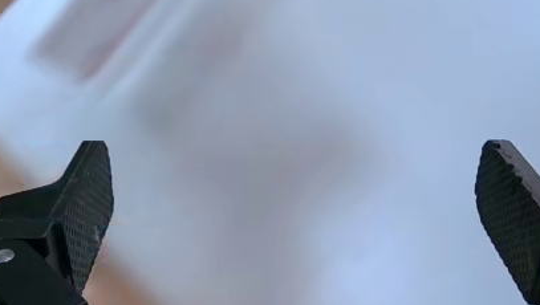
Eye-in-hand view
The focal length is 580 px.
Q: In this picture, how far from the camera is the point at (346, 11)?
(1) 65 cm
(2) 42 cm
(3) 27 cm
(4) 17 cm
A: (2)
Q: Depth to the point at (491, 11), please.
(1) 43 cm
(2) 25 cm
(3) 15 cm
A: (1)
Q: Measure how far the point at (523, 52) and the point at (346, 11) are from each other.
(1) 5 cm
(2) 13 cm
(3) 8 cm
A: (2)
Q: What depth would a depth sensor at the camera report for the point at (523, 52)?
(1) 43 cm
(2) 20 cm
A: (1)
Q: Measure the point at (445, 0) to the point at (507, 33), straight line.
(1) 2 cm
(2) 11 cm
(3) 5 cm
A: (3)
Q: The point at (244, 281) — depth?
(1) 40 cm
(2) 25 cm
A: (1)
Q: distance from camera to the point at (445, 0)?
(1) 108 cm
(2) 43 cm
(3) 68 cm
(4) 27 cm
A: (2)
